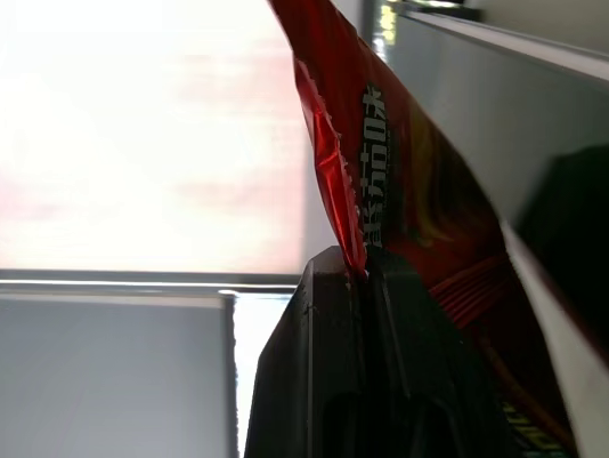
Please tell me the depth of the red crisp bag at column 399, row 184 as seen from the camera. 11.5 centimeters
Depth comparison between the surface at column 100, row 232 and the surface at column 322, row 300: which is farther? the surface at column 100, row 232
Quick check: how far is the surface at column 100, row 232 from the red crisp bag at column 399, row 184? 98.1 centimeters
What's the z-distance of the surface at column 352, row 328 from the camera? 7.0 centimeters
